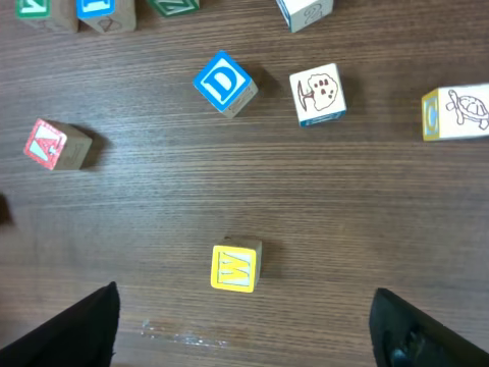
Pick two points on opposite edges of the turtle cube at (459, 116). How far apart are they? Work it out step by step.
Real size ≈ 3.1 cm
Endpoints: (457, 85), (461, 138)
Apparent size = √((461 − 457)² + (138 − 85)²) = 53 px
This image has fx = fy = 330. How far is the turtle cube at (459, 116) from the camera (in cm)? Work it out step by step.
Distance from the camera = focal length × real size / apparent size = 330 × 3.1 / 53 = 19.3 cm
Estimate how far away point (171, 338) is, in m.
0.266
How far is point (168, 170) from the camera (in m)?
0.260
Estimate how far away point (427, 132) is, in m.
0.216
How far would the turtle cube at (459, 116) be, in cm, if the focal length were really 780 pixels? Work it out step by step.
Distance from the camera = focal length × real size / apparent size = 780 × 3.1 / 53 = 45.6 cm
